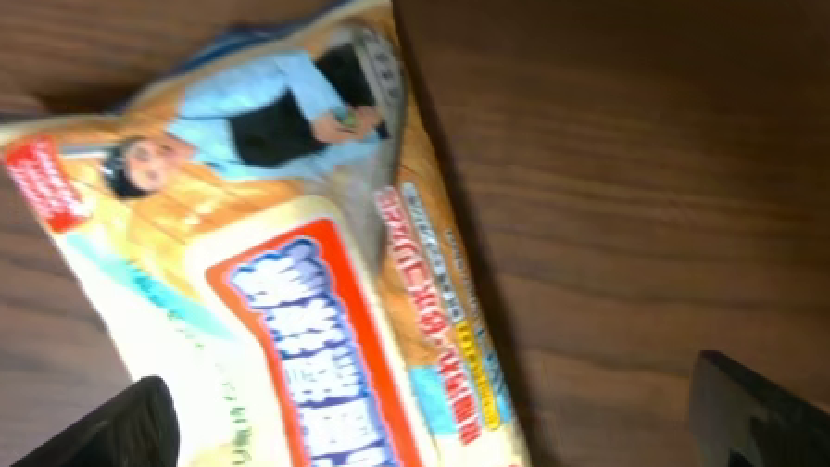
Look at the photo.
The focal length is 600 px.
Q1. How much left-right adjustment before the fingers are lined up with the packet near (239, 201), in inches?
A1. 1.9 inches to the left

Q2. Where along the depth axis is the packet near (239, 201), counting from the camera, in inches?
A2. 6.3 inches

